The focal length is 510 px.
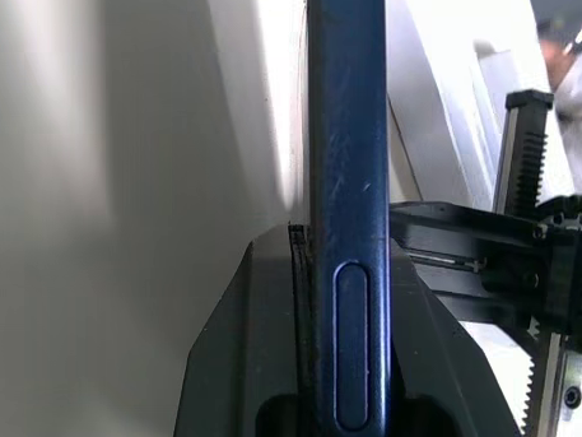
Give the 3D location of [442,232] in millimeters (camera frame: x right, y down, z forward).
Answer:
(42, 4, 141)

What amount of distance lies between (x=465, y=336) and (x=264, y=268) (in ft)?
0.098

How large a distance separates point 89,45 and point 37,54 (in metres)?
0.012

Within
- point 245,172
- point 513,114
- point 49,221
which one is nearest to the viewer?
point 49,221

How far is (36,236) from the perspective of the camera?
83 millimetres

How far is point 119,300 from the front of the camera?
0.303 feet

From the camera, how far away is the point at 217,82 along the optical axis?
12.9cm

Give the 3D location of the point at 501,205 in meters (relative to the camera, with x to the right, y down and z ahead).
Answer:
(0.076, -0.005, 0.183)

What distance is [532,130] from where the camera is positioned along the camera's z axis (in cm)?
18.0

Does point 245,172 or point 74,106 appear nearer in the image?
point 74,106

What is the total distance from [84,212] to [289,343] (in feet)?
0.161

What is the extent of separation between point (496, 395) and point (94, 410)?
0.065 metres

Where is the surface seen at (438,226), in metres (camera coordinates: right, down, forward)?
(0.041, 0.002, 0.140)

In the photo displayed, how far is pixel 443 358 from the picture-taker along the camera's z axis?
65 millimetres

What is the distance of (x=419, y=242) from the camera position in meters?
0.139

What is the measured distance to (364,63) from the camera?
61 mm

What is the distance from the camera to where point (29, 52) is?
3.45 inches

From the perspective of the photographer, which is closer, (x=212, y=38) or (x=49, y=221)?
(x=49, y=221)

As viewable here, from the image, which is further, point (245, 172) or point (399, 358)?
point (245, 172)

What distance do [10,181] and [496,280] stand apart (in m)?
0.130

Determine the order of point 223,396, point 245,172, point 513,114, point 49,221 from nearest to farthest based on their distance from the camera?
point 223,396 < point 49,221 < point 245,172 < point 513,114

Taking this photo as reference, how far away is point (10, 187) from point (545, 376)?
0.488 feet

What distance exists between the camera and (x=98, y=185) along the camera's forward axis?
94 millimetres
